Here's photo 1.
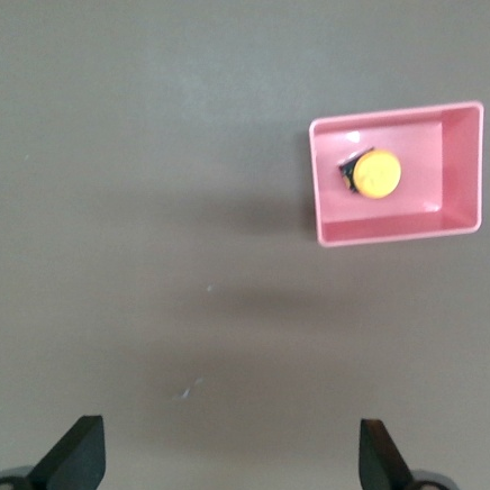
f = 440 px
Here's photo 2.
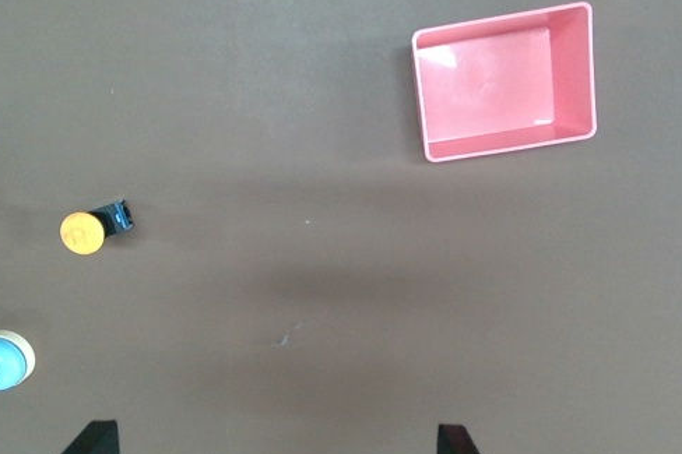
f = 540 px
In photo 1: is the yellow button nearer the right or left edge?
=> Right.
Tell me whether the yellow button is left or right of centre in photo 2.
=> Left.
